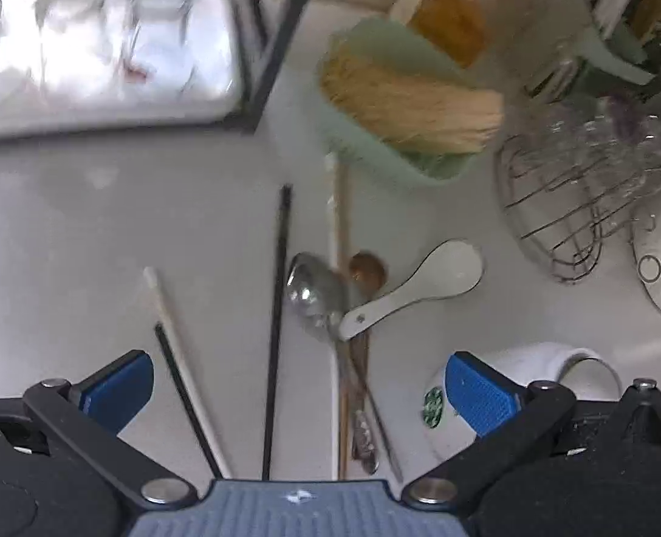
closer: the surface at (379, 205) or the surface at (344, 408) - the surface at (344, 408)
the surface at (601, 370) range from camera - 238 millimeters
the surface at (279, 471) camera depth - 280 millimeters
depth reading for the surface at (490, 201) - 418 millimeters
